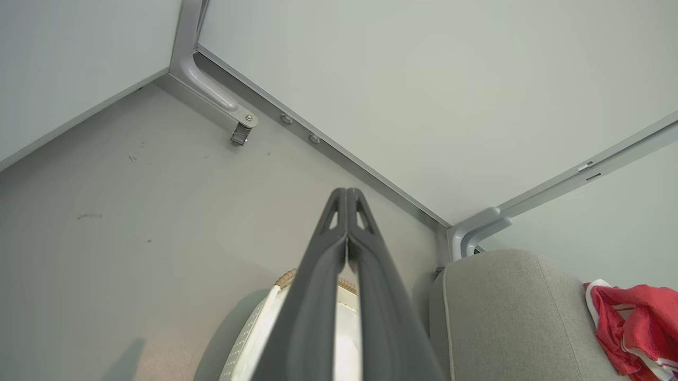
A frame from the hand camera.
**Question:** i need the depth for the basket located at x=260, y=328
(Unit: mm) Number only.
**Answer:** 302

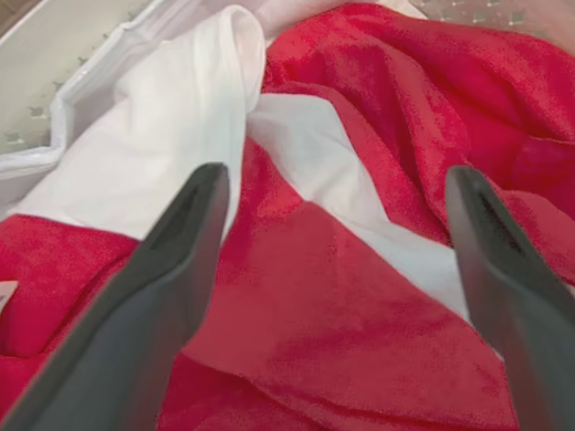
**Question:** i need the depth for point x=482, y=430
(Unit: mm) Number only.
**Answer:** 152

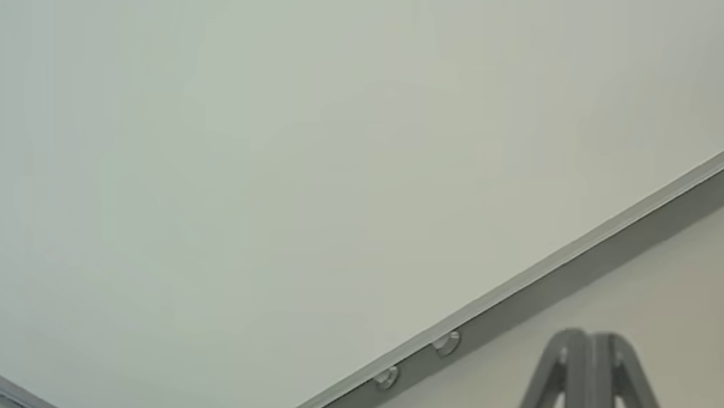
**Question:** i need the depth for point x=509, y=51
(Unit: mm) Number only.
**Answer:** 651

